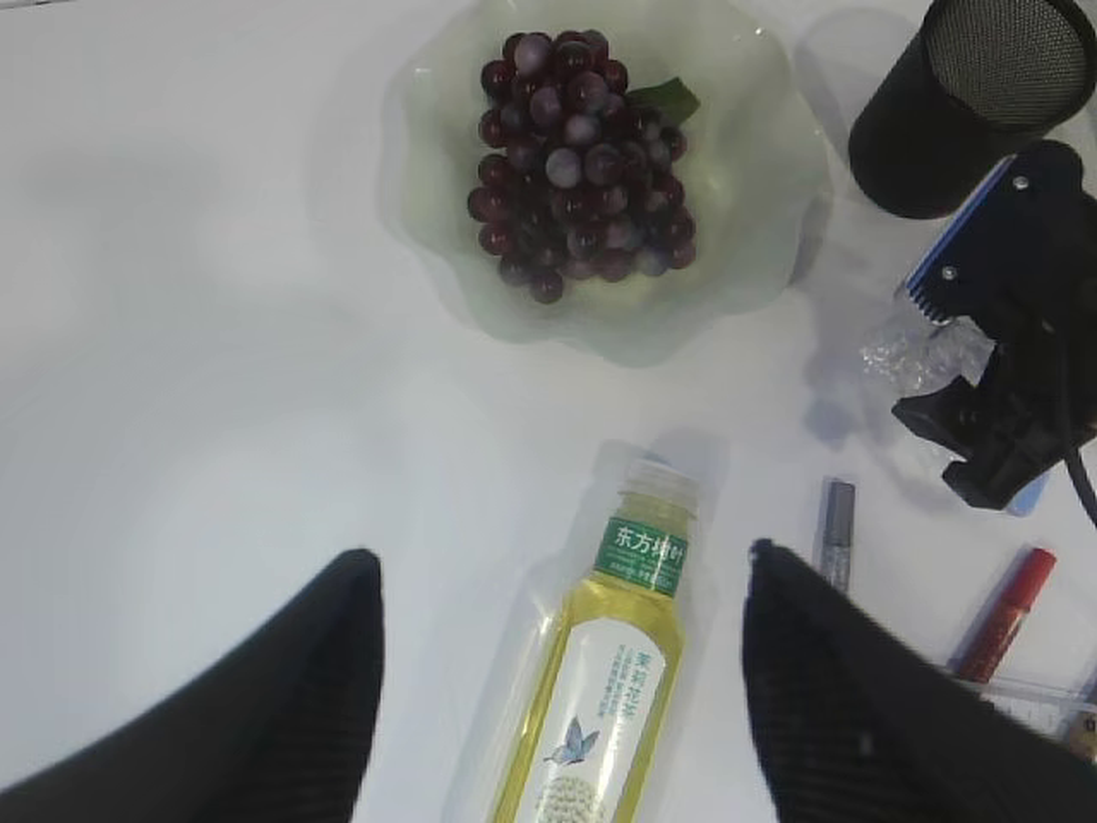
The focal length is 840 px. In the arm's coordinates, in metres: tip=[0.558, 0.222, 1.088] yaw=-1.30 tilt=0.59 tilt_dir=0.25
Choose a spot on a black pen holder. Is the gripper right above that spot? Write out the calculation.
Black pen holder: at (986, 95)
Where the gripper would land: (545, 580)
Gap right in the picture ≈ 0.204 m
Gap up in the picture ≈ 0.226 m
Picture right, in the arm's axes = (cos(yaw), sin(yaw)) = (cos(-1.30), sin(-1.30)) = (0.267, -0.964)
Picture up, in the arm's axes = (-sin(yaw), cos(yaw)) = (0.964, 0.267)
Move = gap right * picture right + gap up * picture up = 0.204 * (0.267, -0.964) + 0.226 * (0.964, 0.267) = (0.272, -0.136) m
Target = tip + move = (0.558, 0.222) + (0.272, -0.136) = (0.830, 0.086) m
Distance to move = sqrt(0.272^2 + (-0.136)^2) = 0.304 m
Lined up (within 0.02 m)? 0.304 >= 0.02, so no
